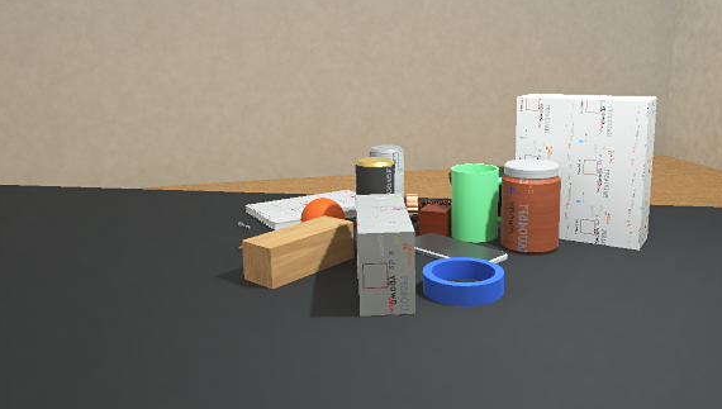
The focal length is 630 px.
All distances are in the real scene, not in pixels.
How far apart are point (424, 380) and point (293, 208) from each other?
0.591 m

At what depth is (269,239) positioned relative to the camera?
2.623 ft

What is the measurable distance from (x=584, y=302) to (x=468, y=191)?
26.1 cm

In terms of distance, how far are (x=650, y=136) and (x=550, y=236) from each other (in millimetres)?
197

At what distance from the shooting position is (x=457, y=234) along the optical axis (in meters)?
0.939

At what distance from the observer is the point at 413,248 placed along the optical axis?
67.3 centimetres

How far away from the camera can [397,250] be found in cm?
67.3

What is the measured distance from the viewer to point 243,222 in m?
1.072

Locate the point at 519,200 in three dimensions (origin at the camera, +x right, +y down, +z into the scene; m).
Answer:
(0.216, -0.005, 0.847)

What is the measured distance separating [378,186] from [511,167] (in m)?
0.184

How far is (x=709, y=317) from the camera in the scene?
0.656m

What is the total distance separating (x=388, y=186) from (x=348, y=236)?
3.43 inches

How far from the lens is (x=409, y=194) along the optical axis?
103.2cm

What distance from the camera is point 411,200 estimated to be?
102.1 cm

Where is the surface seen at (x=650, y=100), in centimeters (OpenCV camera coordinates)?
(38.9, -13.9, 82.4)

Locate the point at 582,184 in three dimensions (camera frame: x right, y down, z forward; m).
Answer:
(0.318, -0.029, 0.890)

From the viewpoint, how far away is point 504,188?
86.6cm
